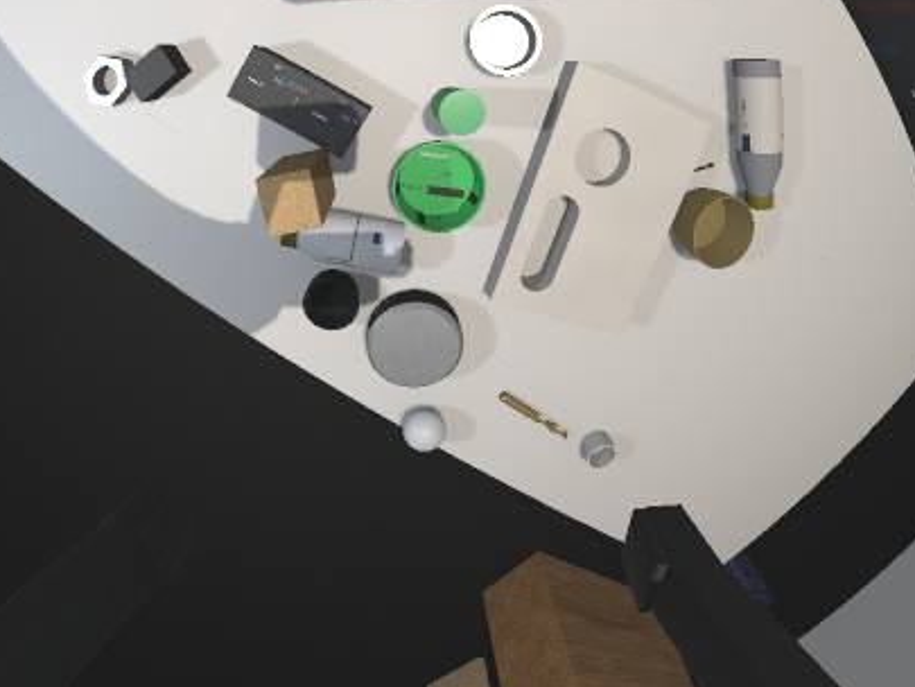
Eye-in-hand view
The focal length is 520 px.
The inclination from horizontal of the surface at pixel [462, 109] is 0°.
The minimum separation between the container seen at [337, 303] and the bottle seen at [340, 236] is 1.3 centimeters.
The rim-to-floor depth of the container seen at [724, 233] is 4.3 centimeters.
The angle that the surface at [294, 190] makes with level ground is 0°.
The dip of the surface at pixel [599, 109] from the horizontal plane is 0°.
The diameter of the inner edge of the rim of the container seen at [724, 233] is 6.5 centimeters.
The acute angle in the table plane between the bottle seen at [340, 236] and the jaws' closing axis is 14°.
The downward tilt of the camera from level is 59°.
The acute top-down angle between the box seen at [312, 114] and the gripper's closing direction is 33°.
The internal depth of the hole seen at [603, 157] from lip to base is 2.0 centimeters.
